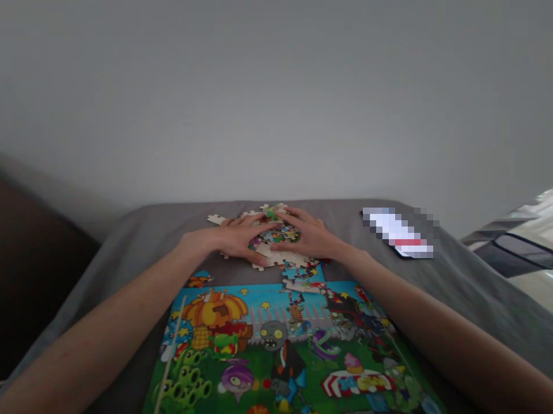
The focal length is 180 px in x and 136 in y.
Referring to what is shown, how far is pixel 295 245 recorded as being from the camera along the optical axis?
0.327 metres

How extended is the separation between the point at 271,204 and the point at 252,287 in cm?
24.2

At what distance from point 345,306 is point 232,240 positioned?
0.207m

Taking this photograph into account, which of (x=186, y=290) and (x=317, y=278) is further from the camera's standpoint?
(x=317, y=278)

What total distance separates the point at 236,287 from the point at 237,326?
61mm

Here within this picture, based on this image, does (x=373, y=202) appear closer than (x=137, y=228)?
No

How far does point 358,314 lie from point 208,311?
208 mm

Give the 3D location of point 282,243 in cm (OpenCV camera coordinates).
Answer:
(1.0, 8.8, 33.3)

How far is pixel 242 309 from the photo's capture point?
0.824 ft

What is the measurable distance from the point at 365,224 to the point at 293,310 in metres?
0.292

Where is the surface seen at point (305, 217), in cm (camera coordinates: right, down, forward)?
(5.5, 2.8, 36.4)

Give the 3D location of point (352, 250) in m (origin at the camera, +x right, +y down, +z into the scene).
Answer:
(0.123, 0.094, 0.317)

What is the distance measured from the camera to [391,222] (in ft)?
1.459

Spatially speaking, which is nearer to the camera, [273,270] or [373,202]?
[273,270]

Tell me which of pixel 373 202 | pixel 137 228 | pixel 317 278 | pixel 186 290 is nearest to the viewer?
pixel 186 290

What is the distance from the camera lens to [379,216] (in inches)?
17.61

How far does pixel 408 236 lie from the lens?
1.341 ft

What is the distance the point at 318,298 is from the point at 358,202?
0.350 metres

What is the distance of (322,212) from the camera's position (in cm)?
46.4

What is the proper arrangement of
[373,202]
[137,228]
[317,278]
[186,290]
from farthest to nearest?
[373,202] > [137,228] > [317,278] > [186,290]

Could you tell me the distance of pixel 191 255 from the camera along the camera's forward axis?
22.5 cm

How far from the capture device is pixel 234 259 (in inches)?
12.38

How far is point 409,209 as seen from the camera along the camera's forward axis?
1.646 ft
